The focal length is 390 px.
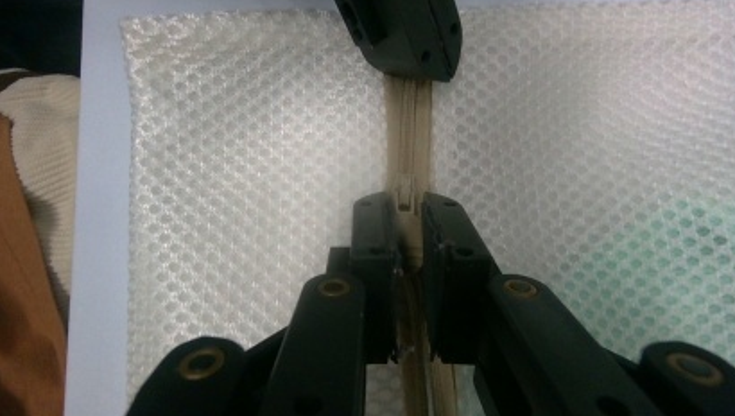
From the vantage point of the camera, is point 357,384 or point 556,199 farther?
point 556,199

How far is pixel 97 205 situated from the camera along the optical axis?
11.7 cm

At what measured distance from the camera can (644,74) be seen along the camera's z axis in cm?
12.0

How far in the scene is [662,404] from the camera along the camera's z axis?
53 mm

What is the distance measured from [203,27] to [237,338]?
0.307 ft

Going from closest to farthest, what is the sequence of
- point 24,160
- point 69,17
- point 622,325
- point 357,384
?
point 357,384, point 622,325, point 24,160, point 69,17

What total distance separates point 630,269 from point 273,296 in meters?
0.10

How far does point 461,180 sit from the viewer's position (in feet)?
0.38

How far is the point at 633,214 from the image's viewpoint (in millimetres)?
115

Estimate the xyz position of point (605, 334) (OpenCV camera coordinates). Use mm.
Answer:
(68, 36, 111)

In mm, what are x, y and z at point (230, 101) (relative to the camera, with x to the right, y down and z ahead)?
(-42, -32, 118)

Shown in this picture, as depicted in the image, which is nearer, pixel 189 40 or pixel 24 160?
pixel 189 40

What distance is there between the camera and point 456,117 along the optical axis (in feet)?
0.39

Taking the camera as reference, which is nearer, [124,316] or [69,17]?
[124,316]

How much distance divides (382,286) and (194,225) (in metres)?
0.07

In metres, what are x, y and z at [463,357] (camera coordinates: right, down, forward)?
(0.019, 0.030, 0.077)

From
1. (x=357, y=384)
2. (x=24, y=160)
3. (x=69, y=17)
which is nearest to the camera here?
(x=357, y=384)

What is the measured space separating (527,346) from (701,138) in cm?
10.5

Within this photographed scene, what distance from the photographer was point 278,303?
4.41 inches

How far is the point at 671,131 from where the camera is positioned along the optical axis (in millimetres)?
117

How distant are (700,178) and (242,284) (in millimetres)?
136

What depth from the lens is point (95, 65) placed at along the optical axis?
0.403ft
